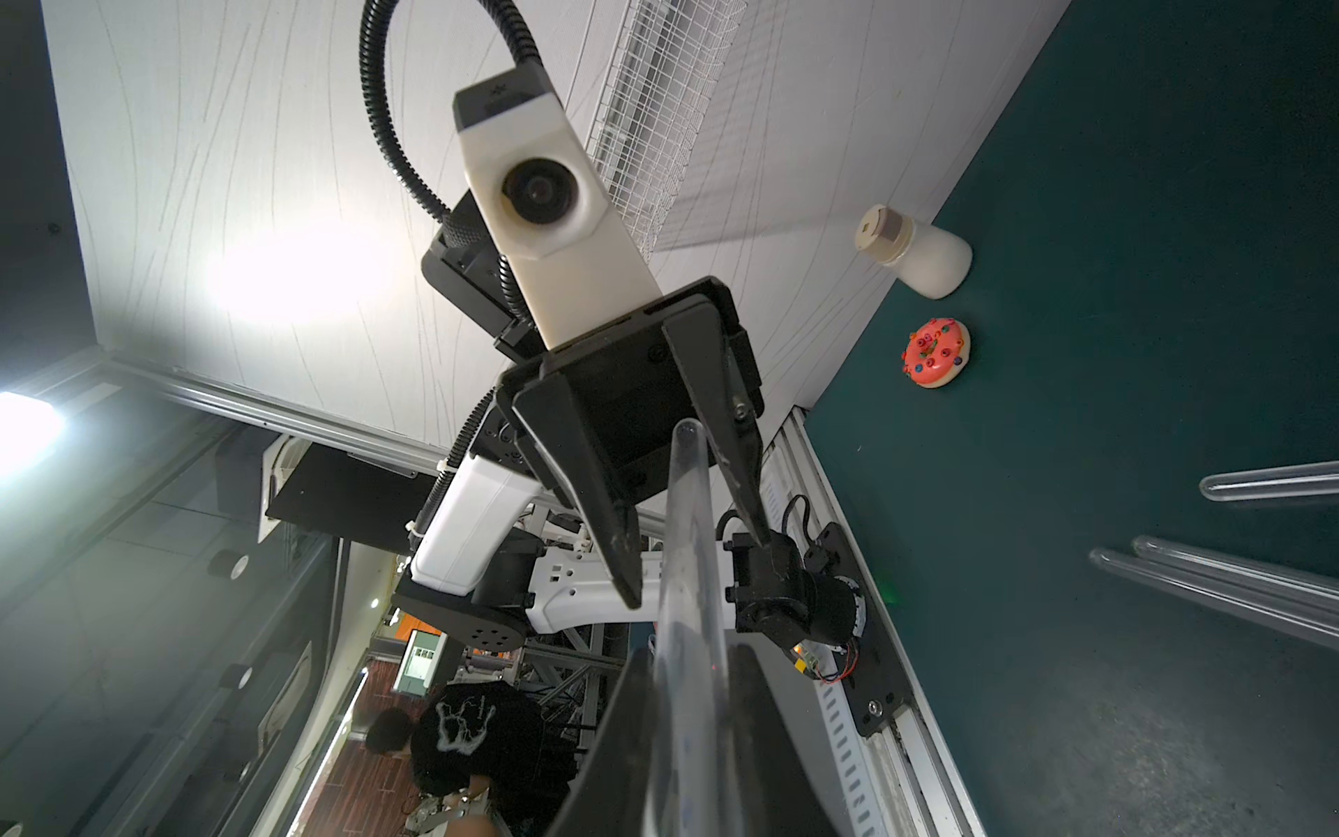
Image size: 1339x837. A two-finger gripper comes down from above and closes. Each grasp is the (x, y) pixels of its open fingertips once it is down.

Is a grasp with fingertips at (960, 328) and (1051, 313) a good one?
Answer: No

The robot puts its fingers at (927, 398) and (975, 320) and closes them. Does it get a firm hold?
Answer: Yes

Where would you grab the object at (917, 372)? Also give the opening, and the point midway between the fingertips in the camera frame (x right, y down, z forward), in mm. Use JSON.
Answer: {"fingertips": [[928, 396], [972, 322]], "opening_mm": 78, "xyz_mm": [264, -45, 472]}

